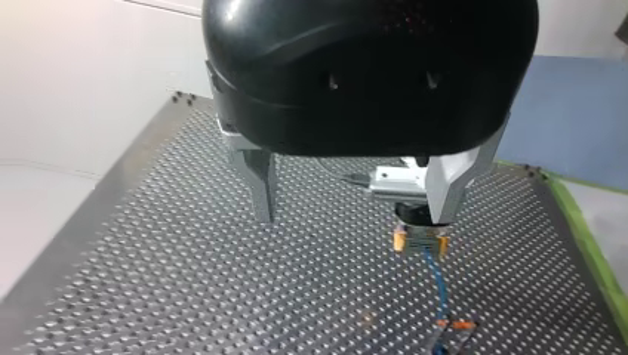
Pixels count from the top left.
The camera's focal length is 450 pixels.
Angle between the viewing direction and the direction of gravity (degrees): 56
